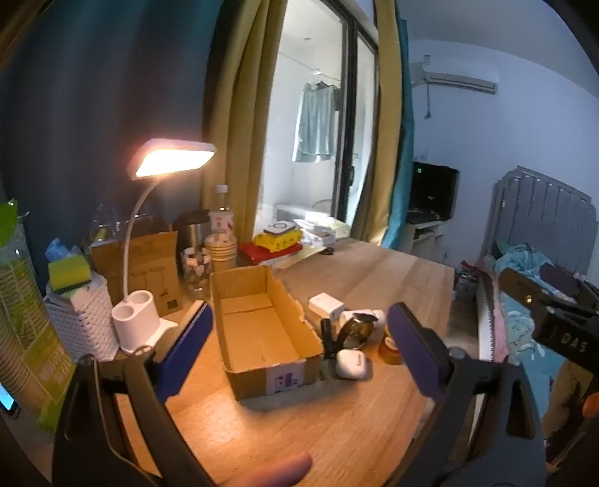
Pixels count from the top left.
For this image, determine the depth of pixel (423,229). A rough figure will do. 1.53 m
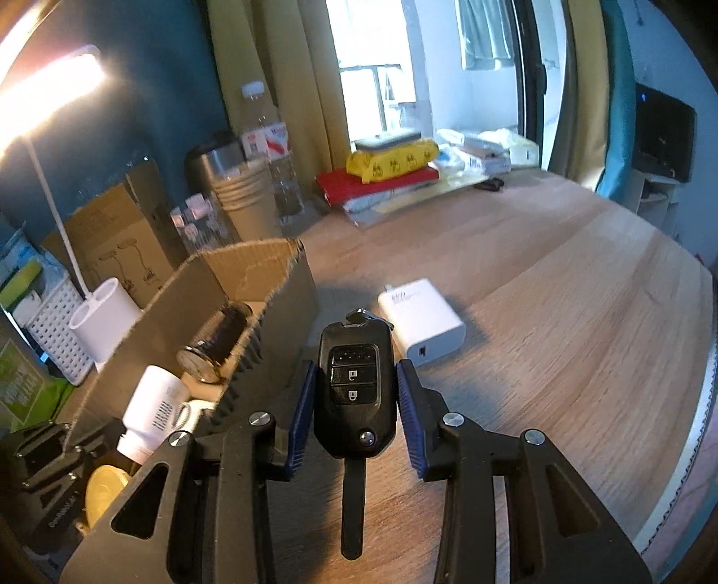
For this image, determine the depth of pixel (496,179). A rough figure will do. 0.40 m
